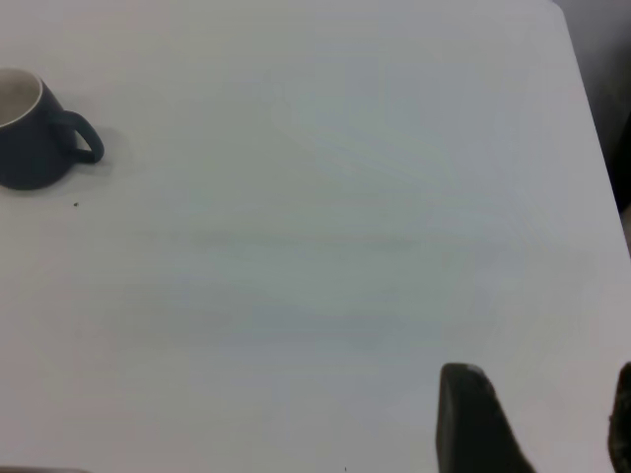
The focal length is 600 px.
Input: what is distance of the surface at (139, 285) to the camera
Answer in cm. A rough figure will do. Number only.
Output: 53
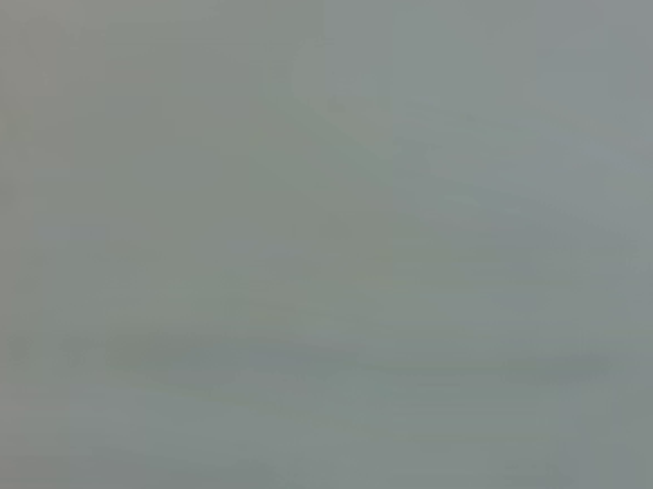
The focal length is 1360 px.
Input: what is distance of the surface at (330, 402) to the camera
Answer in cm. A rough figure will do. Number only.
Output: 54
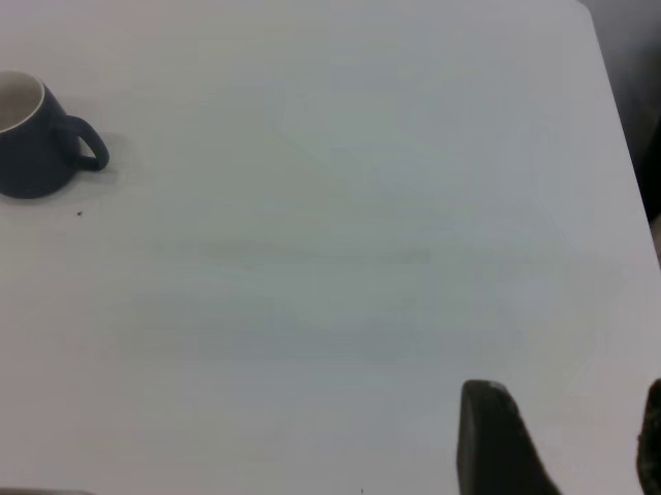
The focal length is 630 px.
Input: what is distance of the surface at (587, 106) to the camera
Answer in cm. A rough figure will do. Number only.
Output: 64
